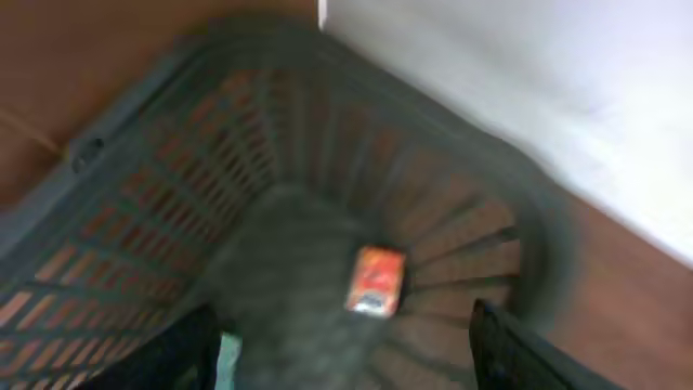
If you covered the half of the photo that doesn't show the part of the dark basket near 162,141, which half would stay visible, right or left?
Left.

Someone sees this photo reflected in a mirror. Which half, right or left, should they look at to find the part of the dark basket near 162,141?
Right.

